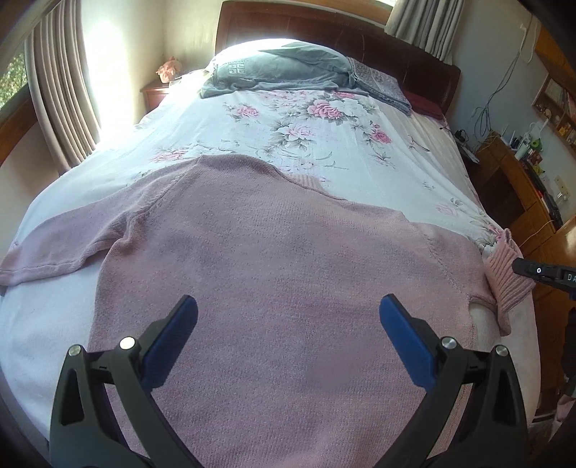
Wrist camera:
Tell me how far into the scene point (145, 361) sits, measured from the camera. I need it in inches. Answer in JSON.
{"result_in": 2.3}
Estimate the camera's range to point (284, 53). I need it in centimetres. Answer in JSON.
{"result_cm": 84.2}
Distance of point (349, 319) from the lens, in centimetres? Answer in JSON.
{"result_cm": 20.3}
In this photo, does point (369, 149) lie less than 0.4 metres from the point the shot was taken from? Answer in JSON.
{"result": false}
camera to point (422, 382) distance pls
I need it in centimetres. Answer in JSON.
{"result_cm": 6.1}
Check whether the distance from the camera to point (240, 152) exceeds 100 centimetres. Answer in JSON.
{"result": false}
